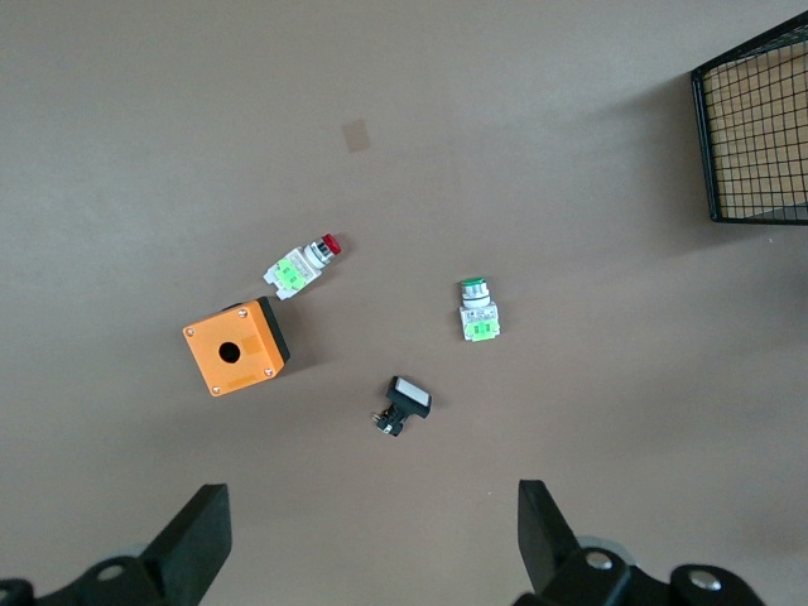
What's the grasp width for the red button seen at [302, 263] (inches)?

The red button seen at [302, 263]: about 1.5 inches.

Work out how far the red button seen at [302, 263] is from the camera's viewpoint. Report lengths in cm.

I'd say 50.0 centimetres.

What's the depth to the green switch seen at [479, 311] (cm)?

It's about 51.0 centimetres away.

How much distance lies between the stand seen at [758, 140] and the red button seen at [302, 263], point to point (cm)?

It comes to 46.4 centimetres.

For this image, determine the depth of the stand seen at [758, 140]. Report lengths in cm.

47.1 centimetres or so.

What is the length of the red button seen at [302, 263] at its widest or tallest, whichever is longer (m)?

About 0.082 metres, I think.

